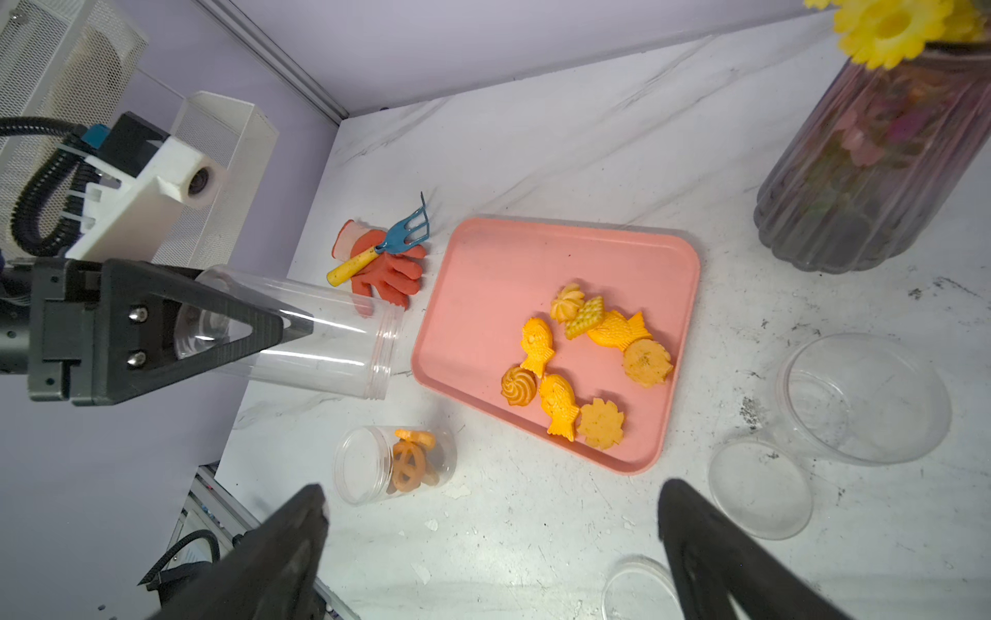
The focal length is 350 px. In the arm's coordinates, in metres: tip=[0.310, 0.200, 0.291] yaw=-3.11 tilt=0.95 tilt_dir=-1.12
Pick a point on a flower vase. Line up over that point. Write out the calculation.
Flower vase: pixel (868, 177)
Spot straight below the gripper: (637, 466)
Gap right in the picture ≈ 0.162 m
Gap up in the picture ≈ 0.153 m
Picture right, in the arm's axes = (cos(yaw), sin(yaw)) = (cos(-3.11), sin(-3.11)) = (-1.000, -0.032)
Picture up, in the arm's axes = (-sin(yaw), cos(yaw)) = (0.032, -1.000)
Move = gap right × picture right + gap up × picture up = 0.162 × (-1.000, -0.032) + 0.153 × (0.032, -1.000) = (-0.157, -0.158) m
Target = tip + move = (0.310, 0.200) + (-0.157, -0.158) = (0.153, 0.042) m
Length of the move = √((-0.157)² + (-0.158)²) = 0.223 m
Lined up before moving (within 0.02 m)? 0.223 ≥ 0.02, so no
